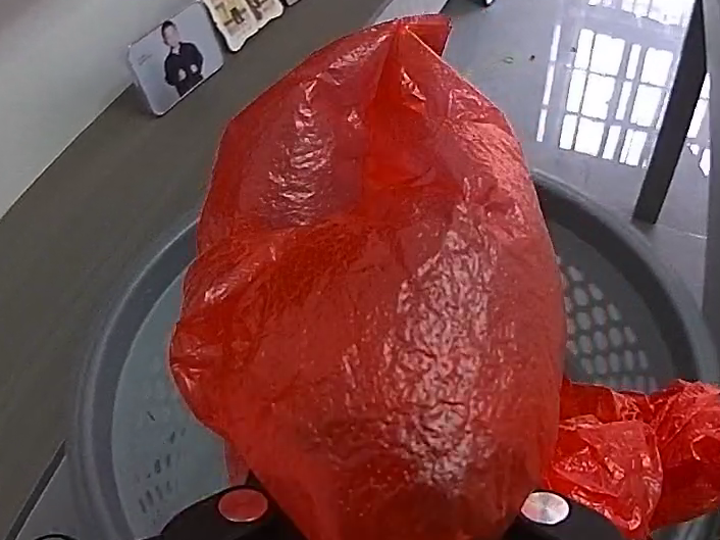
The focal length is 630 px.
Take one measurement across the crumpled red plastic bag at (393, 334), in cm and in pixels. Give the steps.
Physical size ≈ 5.9 cm
Edges: (199, 421), (557, 261)
Apparent size = √((557 - 199)² + (421 - 261)²) = 392 px
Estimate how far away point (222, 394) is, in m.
0.081
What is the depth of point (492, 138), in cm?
10.5
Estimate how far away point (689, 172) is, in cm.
136.8
